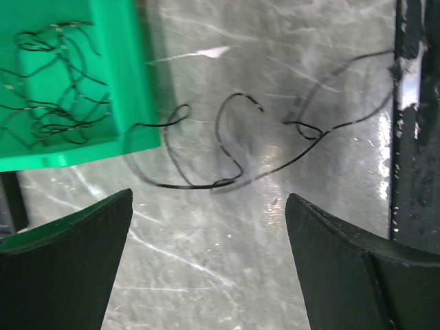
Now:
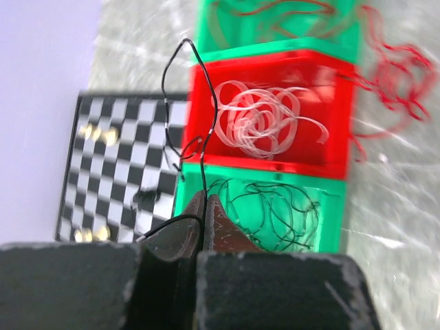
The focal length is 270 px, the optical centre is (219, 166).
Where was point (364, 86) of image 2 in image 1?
out of view
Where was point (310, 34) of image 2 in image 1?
out of view
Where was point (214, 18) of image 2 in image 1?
out of view
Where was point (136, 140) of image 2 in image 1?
out of view
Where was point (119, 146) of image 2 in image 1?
out of view
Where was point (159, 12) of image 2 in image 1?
out of view
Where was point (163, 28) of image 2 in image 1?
out of view
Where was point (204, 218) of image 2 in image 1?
on the gripper
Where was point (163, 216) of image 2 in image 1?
out of view
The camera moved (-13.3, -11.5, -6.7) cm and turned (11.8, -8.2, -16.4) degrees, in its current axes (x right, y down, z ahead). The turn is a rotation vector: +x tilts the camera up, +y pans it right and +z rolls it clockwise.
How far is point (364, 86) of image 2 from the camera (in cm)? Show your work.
Match in image 1: out of view, so can't triangulate
Depth ≈ 29.7 cm
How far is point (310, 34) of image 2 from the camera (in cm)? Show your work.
Match in image 1: out of view, so can't triangulate
Depth ≈ 33.2 cm
